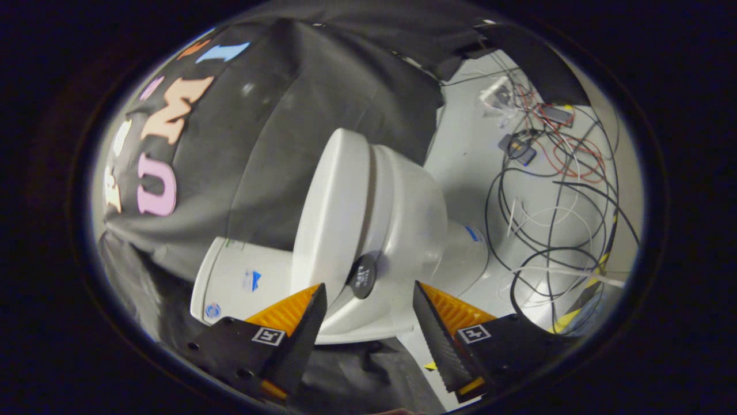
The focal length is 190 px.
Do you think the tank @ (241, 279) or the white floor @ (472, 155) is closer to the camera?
tank
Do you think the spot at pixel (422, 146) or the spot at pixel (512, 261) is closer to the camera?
spot at pixel (512, 261)
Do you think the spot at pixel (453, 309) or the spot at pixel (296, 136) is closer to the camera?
spot at pixel (453, 309)
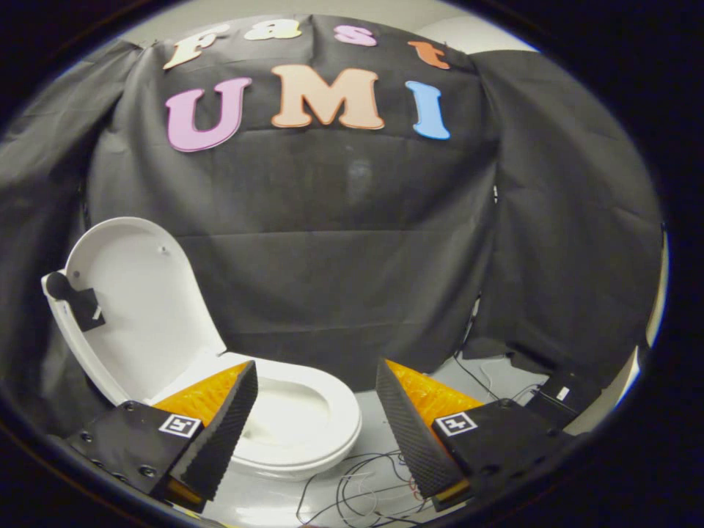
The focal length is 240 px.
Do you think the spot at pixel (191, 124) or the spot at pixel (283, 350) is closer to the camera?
spot at pixel (191, 124)
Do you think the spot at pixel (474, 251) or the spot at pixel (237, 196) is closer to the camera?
spot at pixel (237, 196)
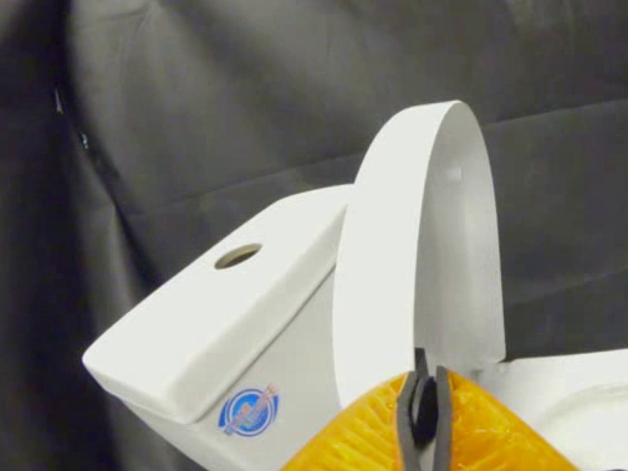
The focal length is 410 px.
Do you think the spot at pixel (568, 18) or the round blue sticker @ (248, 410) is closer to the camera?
round blue sticker @ (248, 410)
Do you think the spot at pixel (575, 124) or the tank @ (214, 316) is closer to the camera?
tank @ (214, 316)
